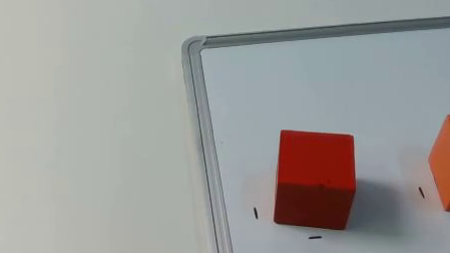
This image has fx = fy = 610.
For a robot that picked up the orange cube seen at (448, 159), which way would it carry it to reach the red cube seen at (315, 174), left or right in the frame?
left
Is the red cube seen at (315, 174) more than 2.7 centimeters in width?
yep
